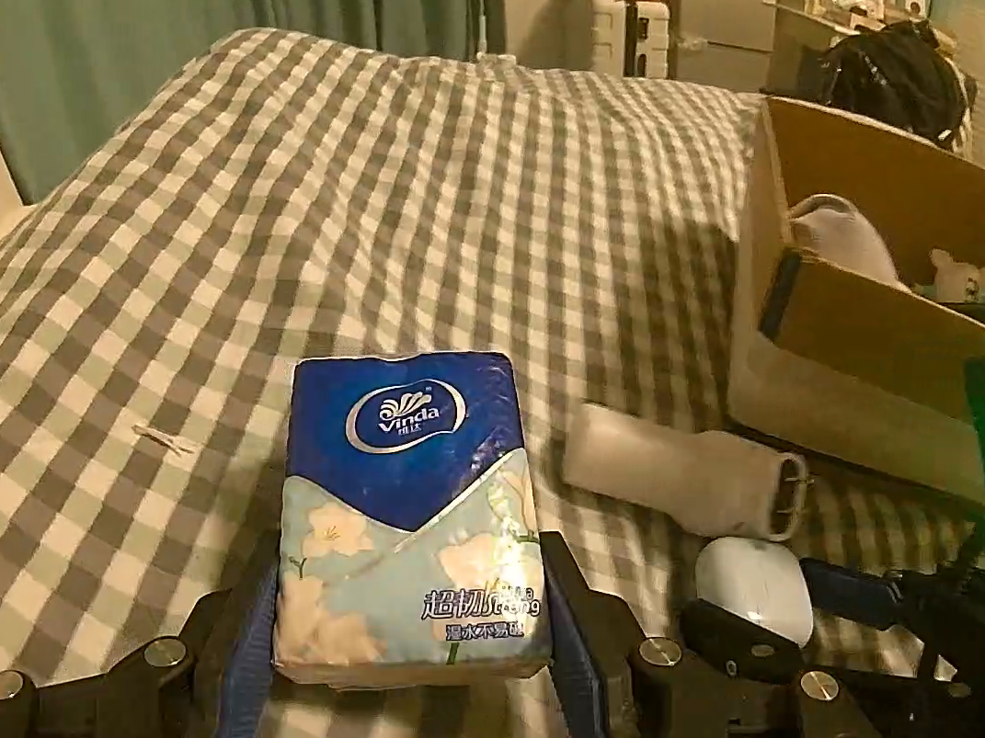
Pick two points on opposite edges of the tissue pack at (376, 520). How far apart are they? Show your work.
Physical span ≈ 4.8 cm
Opposite edges: (282, 526), (533, 512)
Span in pixels = √((533 − 282)² + (526 − 512)²) = 251 px
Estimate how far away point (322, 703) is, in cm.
11.0
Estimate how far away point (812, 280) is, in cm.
15.4
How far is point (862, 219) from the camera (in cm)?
19.2
